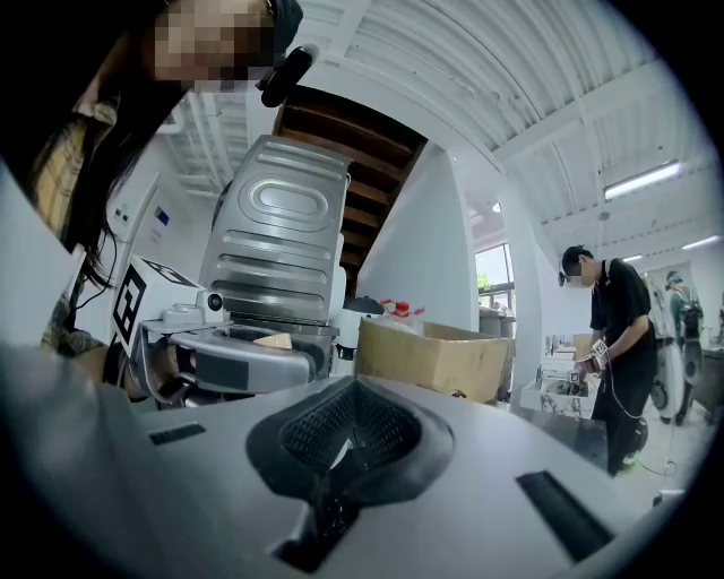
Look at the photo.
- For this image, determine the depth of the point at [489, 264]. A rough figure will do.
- 560 centimeters
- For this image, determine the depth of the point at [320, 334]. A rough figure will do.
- 59 centimeters
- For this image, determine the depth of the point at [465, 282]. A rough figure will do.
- 93 centimeters
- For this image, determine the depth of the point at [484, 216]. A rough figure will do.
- 452 centimeters
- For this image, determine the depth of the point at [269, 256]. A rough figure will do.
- 55 centimeters
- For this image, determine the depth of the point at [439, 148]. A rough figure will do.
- 119 centimeters
